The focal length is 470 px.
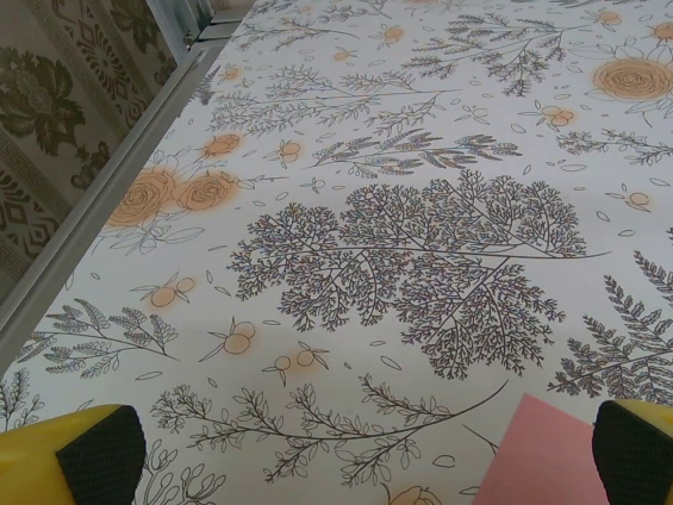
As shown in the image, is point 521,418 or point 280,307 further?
point 280,307

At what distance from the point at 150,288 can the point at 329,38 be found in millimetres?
226

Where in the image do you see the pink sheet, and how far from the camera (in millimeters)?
[544, 473], 140 millimeters

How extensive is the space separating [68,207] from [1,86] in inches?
3.43

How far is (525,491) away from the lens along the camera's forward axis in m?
0.138

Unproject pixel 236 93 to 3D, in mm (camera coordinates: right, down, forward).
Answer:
(-67, -107, 316)

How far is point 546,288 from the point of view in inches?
7.05

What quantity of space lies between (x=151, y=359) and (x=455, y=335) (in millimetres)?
125

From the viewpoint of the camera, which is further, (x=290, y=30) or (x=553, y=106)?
(x=290, y=30)

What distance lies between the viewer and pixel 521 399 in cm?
15.5

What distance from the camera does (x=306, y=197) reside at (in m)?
0.239

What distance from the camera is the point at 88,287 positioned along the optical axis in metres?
0.230

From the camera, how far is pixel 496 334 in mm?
172

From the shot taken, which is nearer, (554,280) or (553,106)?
(554,280)

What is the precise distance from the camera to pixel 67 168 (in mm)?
345

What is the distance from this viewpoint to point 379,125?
0.866 ft

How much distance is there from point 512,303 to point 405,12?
0.852 ft

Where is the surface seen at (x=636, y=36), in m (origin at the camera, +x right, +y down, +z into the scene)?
(0.182, -0.131, 0.270)
